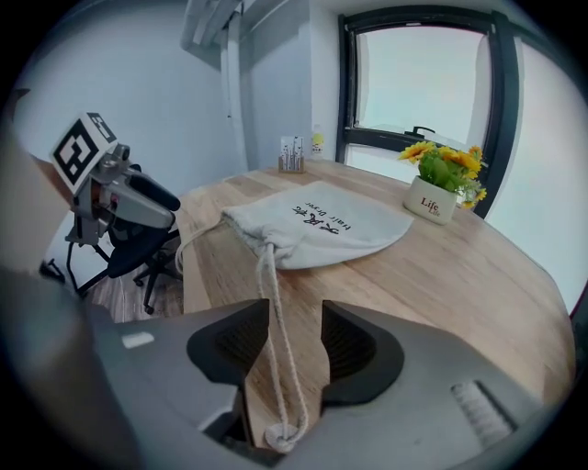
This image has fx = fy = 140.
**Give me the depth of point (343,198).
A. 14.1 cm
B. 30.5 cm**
B

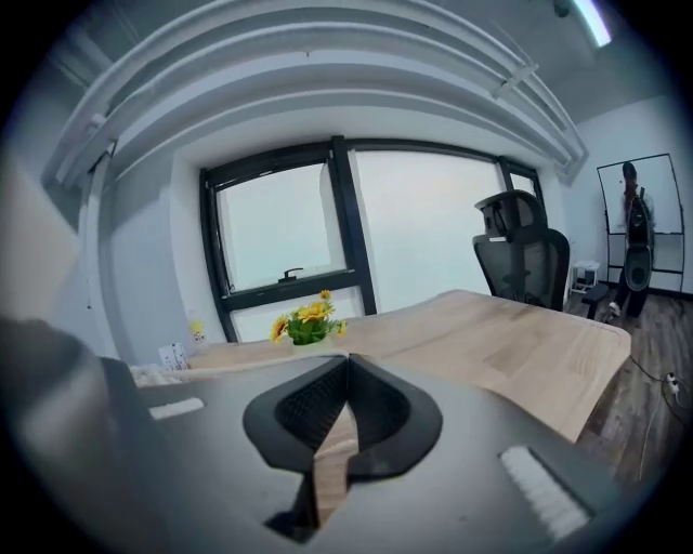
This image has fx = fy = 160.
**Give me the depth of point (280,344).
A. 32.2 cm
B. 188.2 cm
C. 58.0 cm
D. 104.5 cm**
C

